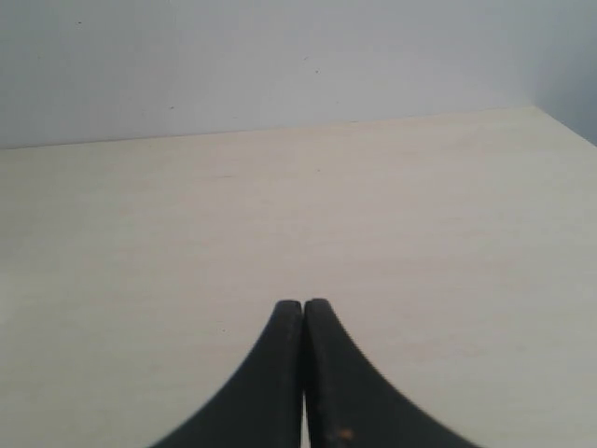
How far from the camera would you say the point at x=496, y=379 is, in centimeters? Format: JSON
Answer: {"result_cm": 31.0}
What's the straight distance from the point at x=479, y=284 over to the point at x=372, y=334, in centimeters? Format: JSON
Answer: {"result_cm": 10.9}
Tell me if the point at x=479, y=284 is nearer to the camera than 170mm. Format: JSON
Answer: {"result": false}
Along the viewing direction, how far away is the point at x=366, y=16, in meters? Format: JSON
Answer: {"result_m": 0.585}
